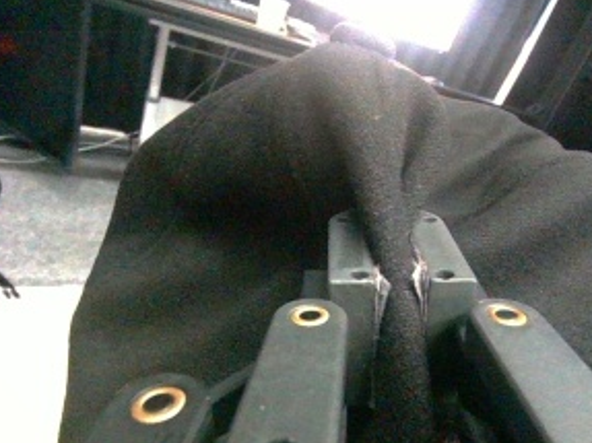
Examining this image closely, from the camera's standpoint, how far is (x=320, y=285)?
0.300 ft

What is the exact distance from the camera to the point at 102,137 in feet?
6.47

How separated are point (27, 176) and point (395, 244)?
5.966 ft

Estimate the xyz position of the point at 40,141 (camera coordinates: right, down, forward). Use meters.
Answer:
(-0.841, -0.266, 1.576)

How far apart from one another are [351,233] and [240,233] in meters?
0.05

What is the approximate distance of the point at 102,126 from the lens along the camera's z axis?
1.99 m

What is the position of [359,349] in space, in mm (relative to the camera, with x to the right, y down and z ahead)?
(12, 23, 79)

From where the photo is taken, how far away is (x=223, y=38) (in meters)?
1.01

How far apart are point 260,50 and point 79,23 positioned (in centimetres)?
58.4

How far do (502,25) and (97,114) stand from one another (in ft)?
5.77

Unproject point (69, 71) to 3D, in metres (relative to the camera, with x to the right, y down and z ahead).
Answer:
(-0.656, -0.438, 1.381)

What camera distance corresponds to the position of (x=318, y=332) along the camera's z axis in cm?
6.9

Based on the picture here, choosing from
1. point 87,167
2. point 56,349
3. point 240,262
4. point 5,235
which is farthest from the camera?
point 87,167

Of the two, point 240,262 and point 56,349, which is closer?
point 240,262

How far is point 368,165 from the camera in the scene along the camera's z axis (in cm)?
9.4

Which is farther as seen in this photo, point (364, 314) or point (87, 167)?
point (87, 167)

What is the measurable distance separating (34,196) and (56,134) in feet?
0.73

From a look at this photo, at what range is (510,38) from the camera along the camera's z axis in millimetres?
1902

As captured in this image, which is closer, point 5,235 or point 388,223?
point 388,223

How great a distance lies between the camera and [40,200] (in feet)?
5.07

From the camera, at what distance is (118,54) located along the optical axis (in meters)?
1.85

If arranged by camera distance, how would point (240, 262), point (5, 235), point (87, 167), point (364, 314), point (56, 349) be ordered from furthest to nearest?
point (87, 167) → point (5, 235) → point (56, 349) → point (240, 262) → point (364, 314)

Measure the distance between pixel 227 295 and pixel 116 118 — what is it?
2053 millimetres
